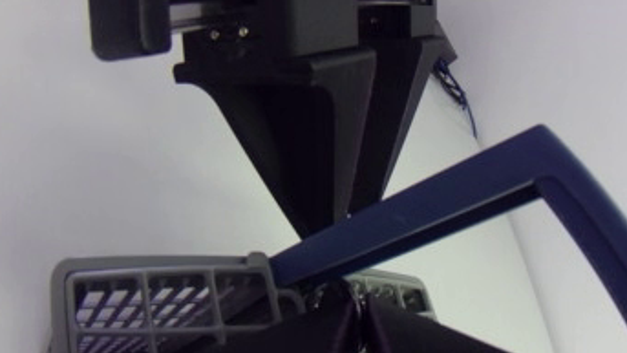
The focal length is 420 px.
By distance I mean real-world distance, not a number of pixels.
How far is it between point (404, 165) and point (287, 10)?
44.4cm

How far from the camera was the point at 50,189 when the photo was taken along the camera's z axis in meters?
0.201

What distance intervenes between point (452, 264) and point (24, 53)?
1.548 feet

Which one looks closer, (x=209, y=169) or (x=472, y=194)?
(x=472, y=194)

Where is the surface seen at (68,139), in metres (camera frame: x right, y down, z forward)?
(-0.152, -0.024, 0.224)

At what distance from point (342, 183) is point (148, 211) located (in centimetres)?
15.8

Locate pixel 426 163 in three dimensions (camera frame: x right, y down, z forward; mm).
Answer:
(157, -19, 565)

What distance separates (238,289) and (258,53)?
0.066 meters

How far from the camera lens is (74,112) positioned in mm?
236

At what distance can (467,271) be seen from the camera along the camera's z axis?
481mm

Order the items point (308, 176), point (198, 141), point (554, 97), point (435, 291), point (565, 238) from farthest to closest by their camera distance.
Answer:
point (554, 97), point (565, 238), point (435, 291), point (198, 141), point (308, 176)

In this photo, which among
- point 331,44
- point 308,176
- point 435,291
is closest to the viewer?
point 331,44

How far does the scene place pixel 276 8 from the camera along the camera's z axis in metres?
0.089

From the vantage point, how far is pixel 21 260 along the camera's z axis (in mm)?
170

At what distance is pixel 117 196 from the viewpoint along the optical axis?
9.10 inches

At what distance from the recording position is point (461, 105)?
2.852ft

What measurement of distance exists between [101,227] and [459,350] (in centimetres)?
21.1

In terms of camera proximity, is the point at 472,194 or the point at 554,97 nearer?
the point at 472,194

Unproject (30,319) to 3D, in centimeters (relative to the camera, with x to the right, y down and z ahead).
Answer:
(-13.9, 6.5, 15.8)

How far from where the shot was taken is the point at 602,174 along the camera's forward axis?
1.925ft

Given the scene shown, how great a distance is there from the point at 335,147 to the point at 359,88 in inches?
0.73

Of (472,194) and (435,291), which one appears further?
(435,291)

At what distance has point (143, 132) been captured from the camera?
26.9 centimetres
